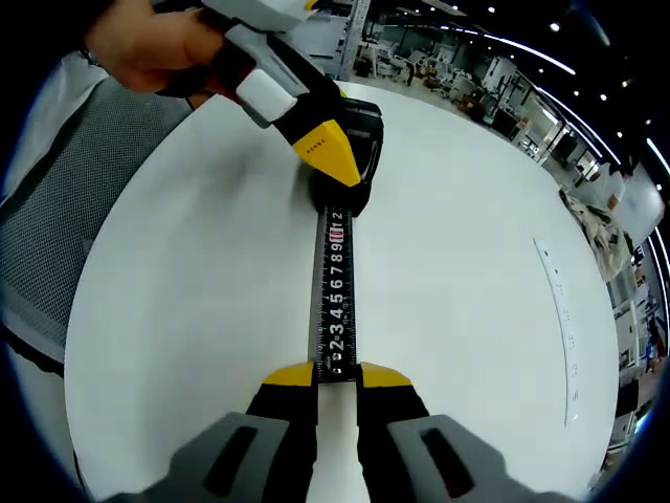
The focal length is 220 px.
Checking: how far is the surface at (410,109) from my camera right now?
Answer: Around 390 millimeters
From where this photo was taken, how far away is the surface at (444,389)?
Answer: Around 128 millimeters
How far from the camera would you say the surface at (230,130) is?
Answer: Around 240 millimeters
